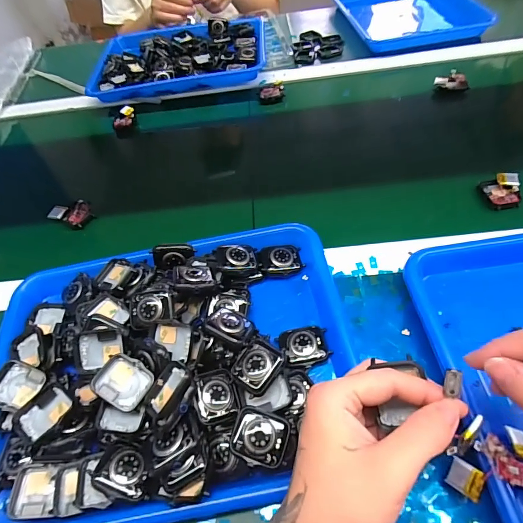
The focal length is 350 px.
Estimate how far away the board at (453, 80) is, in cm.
58.0
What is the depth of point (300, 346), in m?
0.323
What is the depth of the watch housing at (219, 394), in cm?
29.5
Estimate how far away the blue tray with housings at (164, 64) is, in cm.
68.2
